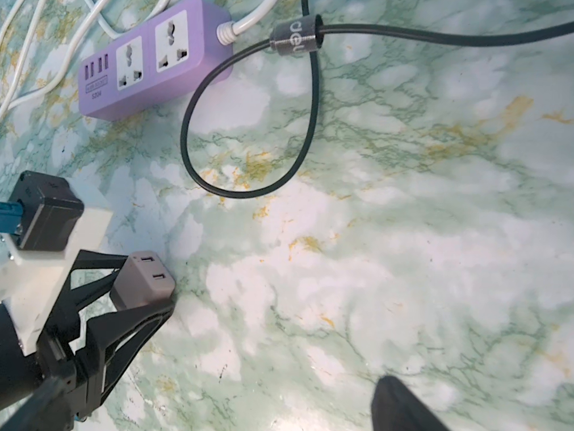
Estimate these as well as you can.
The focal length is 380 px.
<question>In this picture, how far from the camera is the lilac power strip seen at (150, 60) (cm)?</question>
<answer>Looks like 26.6 cm.</answer>
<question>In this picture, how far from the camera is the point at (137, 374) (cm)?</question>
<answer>Looks like 30.8 cm.</answer>
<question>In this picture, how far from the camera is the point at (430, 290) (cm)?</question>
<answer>Looks like 20.9 cm.</answer>
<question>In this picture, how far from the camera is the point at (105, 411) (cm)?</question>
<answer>Looks like 32.7 cm.</answer>
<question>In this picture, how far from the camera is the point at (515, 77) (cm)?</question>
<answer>Looks like 19.3 cm.</answer>
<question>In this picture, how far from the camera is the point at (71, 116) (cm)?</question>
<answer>Looks like 36.7 cm.</answer>
